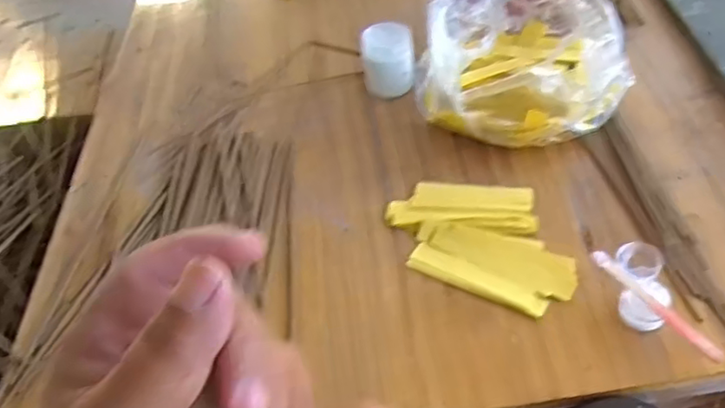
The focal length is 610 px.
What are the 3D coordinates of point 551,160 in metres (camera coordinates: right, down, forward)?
(0.194, -0.044, 0.605)

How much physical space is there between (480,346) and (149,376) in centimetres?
35.2

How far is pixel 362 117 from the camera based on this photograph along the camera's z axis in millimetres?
679

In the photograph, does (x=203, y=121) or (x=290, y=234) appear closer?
(x=290, y=234)

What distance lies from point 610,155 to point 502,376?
262 mm

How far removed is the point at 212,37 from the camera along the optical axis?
81.6 cm

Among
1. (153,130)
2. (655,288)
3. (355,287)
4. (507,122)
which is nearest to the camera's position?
(655,288)

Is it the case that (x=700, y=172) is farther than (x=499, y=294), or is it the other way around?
(x=700, y=172)

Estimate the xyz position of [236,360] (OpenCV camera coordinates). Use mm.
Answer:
(-38, 48, 193)

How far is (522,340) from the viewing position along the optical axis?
1.581 ft

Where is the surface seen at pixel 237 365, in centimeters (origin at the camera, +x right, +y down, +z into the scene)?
(-3.8, 4.9, 19.3)

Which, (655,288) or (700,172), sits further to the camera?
(700,172)

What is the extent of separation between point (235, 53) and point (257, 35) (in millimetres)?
44

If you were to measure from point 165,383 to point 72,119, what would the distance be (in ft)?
2.35

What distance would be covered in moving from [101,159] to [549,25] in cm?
52.1

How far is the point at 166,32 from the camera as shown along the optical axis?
32.86 inches

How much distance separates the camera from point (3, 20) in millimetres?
1703

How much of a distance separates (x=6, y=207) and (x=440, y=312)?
518 mm

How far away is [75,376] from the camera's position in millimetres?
197

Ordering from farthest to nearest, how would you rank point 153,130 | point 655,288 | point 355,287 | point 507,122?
point 153,130
point 507,122
point 355,287
point 655,288

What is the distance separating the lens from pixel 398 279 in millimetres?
535

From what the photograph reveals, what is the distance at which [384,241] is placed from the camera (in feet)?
1.85

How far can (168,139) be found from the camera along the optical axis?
2.210 feet
